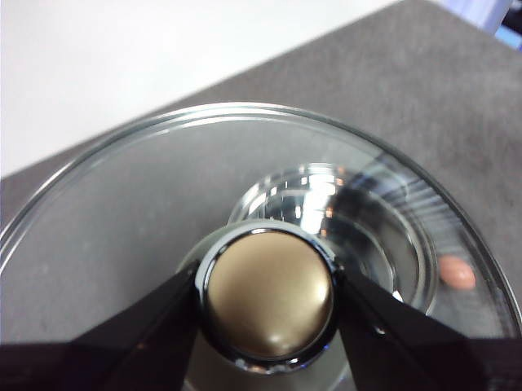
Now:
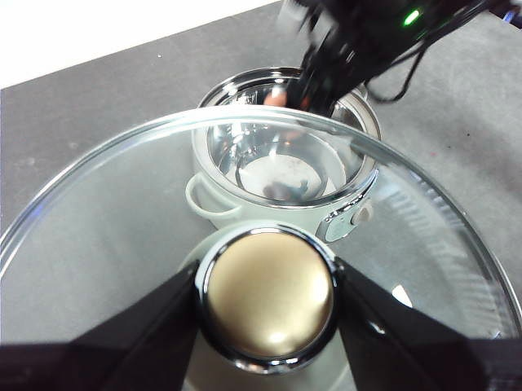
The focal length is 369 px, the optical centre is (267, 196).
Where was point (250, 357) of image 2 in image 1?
moved
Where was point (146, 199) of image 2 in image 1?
hidden
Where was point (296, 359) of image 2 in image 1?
moved
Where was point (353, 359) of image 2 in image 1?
on the gripper
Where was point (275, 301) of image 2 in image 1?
moved
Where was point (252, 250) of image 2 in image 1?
moved
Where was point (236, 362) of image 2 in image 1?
moved
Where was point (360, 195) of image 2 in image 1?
hidden
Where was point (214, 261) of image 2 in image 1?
moved
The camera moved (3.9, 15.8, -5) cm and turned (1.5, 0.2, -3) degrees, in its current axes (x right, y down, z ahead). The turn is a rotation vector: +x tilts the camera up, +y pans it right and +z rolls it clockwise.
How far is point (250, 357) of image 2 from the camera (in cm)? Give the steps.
In image 1: it moved, so can't triangulate
Depth: about 9.8 cm
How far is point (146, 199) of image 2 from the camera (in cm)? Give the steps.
In image 1: hidden, so can't triangulate
Depth: about 54.5 cm
